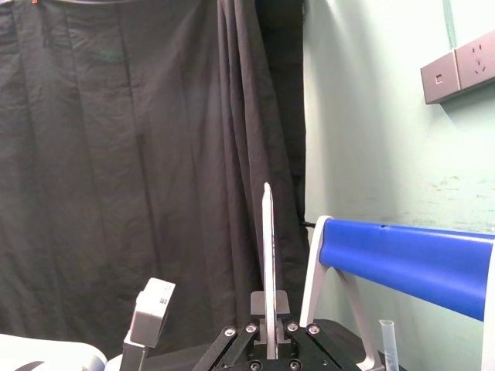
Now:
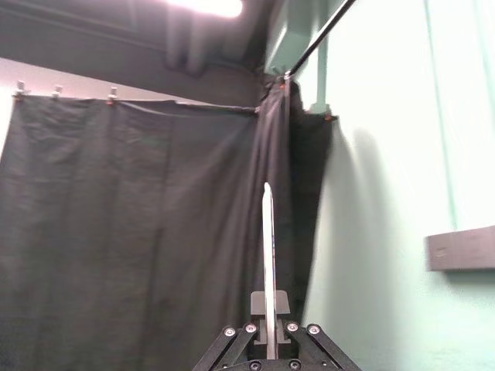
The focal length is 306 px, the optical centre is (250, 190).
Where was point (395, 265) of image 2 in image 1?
[389, 113]
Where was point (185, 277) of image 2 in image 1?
[179, 178]
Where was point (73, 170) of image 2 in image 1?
[25, 92]
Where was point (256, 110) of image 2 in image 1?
out of view
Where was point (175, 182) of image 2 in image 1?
[140, 81]
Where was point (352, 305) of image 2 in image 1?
[350, 168]
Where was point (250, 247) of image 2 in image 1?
[236, 130]
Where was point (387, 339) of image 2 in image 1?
[387, 189]
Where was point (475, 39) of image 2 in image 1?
out of view
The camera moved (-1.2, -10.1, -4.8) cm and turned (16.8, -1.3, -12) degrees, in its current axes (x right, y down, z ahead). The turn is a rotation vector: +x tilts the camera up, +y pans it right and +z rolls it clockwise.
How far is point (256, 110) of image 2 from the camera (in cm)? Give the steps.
Match in image 1: out of view, so can't triangulate
Depth ≈ 141.3 cm
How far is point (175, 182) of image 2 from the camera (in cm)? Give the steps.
Match in image 1: (140, 81)
Lens distortion: small
Corrected for the turn = (140, 81) rotated by (-16.8, 1.3, 12) degrees = (169, 157)
Shift in y = 157 - 182 = -25 px
Pixels from centre = 157 - 190 = -33 px
Depth = (focal length · move down - pixels from centre · move ahead) / shift = (306 · (-10.1) - (-33) · (-4.8)) / (-25) = (-3090.6 - 158.4) / (-25) = -3249 / (-25) = 130.0 cm
